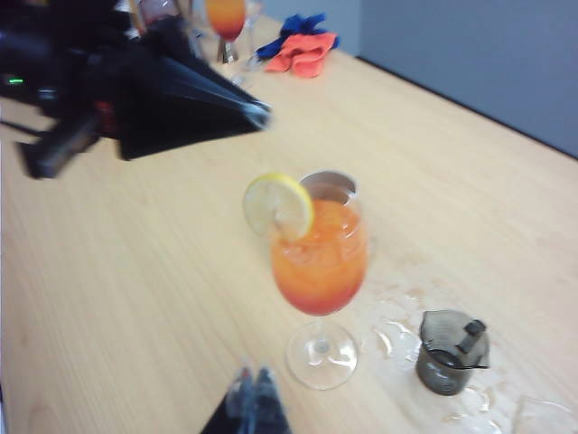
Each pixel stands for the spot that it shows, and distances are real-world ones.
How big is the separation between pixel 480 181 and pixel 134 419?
541 millimetres

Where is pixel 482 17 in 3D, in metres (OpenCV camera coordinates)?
(0.781, -0.820, 1.709)

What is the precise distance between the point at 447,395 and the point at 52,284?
477mm

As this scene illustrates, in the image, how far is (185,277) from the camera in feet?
1.697

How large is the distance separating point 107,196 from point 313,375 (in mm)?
436

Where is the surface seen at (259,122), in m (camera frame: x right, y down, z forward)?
(-0.020, -0.054, 0.239)

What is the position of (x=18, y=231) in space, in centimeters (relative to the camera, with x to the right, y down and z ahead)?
(-40.1, 2.4, 60.0)

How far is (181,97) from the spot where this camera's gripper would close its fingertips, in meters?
0.170

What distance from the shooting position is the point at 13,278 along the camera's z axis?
53.5 centimetres

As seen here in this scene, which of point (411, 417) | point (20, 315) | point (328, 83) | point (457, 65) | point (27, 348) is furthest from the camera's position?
point (457, 65)

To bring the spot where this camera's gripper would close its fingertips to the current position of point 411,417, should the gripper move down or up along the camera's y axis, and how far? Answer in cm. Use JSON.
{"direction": "down", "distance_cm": 14.8}

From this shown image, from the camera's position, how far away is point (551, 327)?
43.4cm

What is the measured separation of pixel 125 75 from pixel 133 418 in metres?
0.331

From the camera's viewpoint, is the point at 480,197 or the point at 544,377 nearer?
the point at 544,377

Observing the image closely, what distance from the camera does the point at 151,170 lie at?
0.691 metres

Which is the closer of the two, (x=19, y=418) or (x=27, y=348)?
(x=19, y=418)

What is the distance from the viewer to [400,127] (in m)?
0.733

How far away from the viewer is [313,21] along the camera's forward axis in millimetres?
986

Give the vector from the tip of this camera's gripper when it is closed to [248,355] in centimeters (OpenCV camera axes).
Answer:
(-3.9, 11.0, 33.8)

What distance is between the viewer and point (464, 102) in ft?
6.488

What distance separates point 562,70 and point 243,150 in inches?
55.76

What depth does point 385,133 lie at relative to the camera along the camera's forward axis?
724 mm

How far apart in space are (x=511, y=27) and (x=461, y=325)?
64.74 inches

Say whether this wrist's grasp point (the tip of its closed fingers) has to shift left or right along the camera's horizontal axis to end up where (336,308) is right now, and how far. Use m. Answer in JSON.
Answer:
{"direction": "right", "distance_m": 0.041}

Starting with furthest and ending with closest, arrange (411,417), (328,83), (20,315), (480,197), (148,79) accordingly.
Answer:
(328,83) → (480,197) → (20,315) → (411,417) → (148,79)

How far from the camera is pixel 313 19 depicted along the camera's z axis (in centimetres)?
98.7

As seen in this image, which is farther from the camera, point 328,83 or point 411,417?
point 328,83
